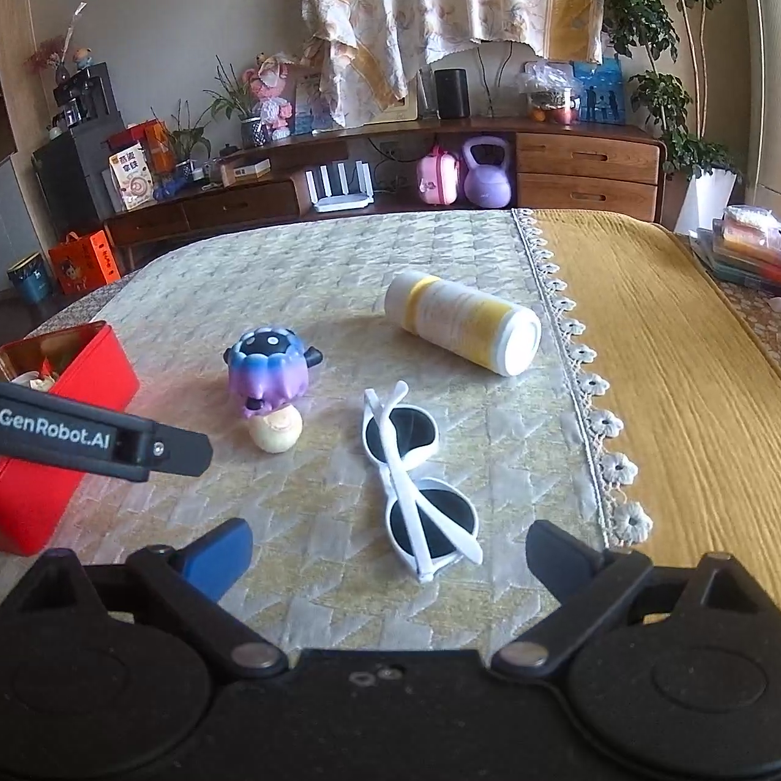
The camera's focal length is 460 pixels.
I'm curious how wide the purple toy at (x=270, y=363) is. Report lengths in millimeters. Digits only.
54
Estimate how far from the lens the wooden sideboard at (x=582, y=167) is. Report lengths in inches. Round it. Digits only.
49
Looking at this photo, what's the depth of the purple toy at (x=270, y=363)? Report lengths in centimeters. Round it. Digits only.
26
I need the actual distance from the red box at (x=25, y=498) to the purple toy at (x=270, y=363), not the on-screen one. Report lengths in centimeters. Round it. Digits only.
18
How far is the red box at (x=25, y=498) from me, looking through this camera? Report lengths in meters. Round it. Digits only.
0.21
